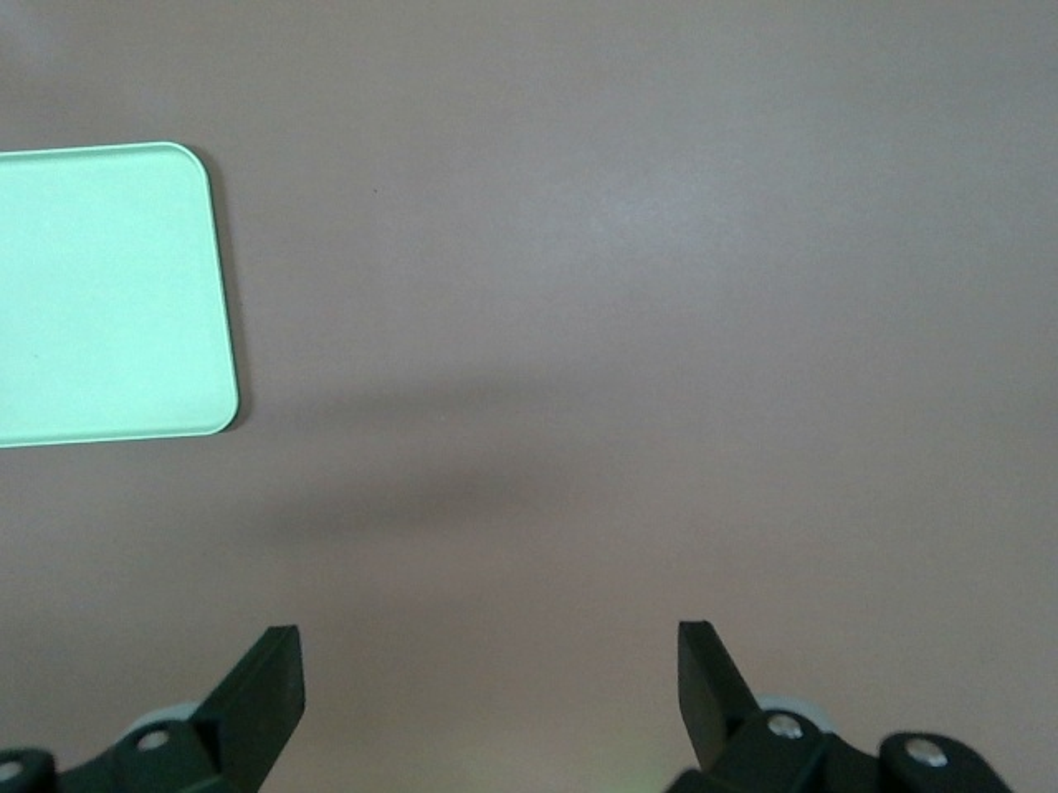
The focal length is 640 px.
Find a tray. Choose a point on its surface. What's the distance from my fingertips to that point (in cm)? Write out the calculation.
Where the fingertips would meet: at (491, 631), depth: about 16.4 cm
Tray: at (116, 339), depth: about 59.5 cm
Forward = object depth - fingertip depth = 59.5 - 16.4 = 43.1 cm
Right of the fingertips: about -38.0 cm
Down from the fingertips: about -11.6 cm
Distance = sqrt(forward^2 + right^2 + down^2) = sqrt(43.1^2 + (-38.0)^2 + (-11.6)^2) = 58.6 cm
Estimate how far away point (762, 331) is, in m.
0.587
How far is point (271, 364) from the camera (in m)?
0.600
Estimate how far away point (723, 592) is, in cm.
62.9
